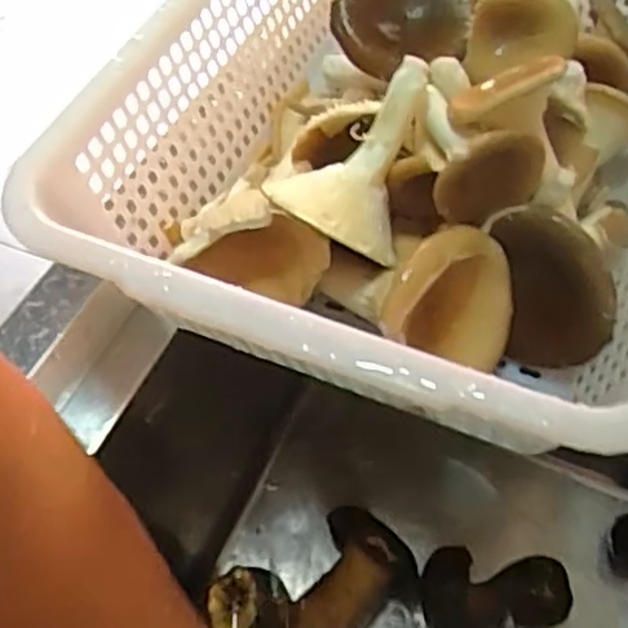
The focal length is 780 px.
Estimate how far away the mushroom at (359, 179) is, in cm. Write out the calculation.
Opposite edges: (412, 58), (376, 263)
Physical span: about 10.6 cm
Apparent span = sqrt((412 - 376)^2 + (263 - 58)^2) = 208 px
Depth = focal length * physical span / apparent span = 780 * 10.6 / 208 = 39.8 cm
